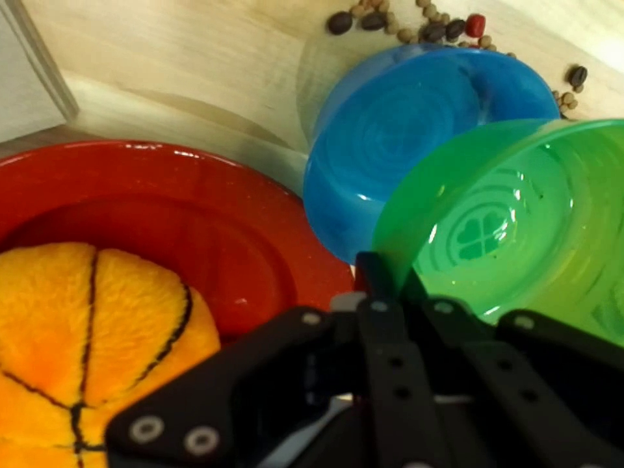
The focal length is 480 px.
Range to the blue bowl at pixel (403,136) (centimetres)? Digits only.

24.6

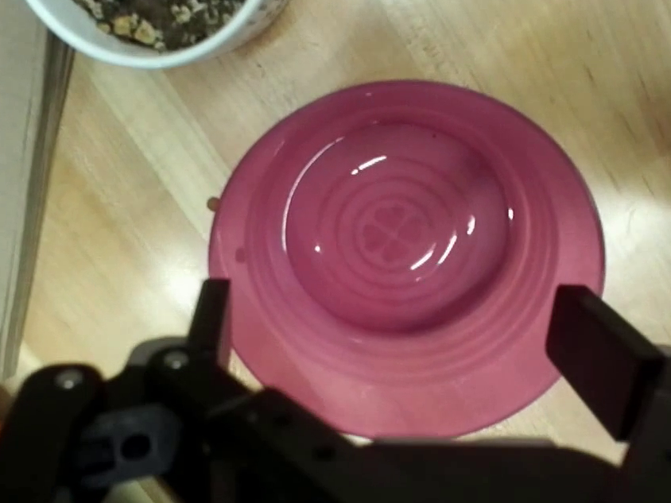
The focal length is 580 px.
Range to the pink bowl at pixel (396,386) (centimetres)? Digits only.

22.1

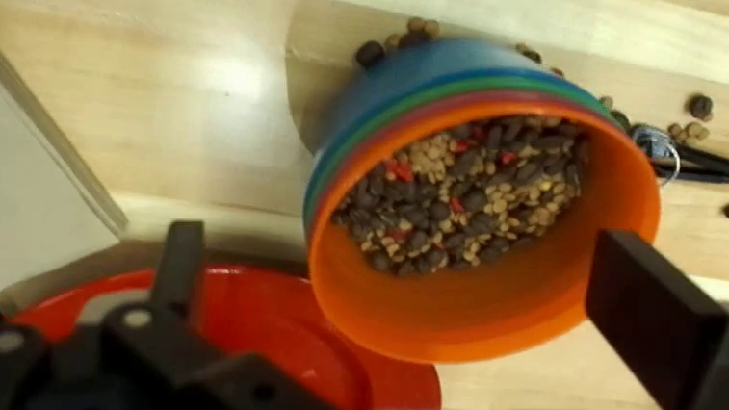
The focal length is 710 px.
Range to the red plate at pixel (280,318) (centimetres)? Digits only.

35.5

